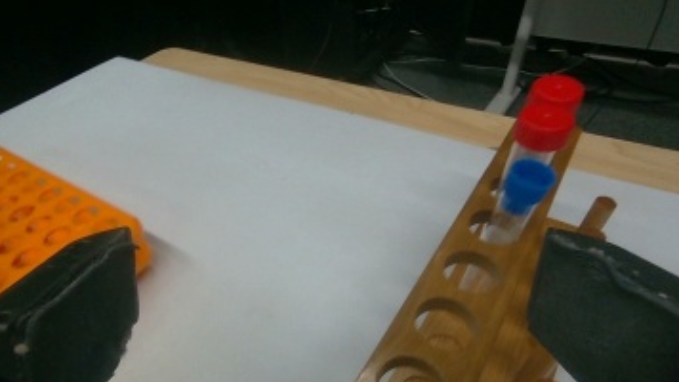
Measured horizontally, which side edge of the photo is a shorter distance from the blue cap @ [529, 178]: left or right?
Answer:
right
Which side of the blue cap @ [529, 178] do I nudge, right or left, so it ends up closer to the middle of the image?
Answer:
right
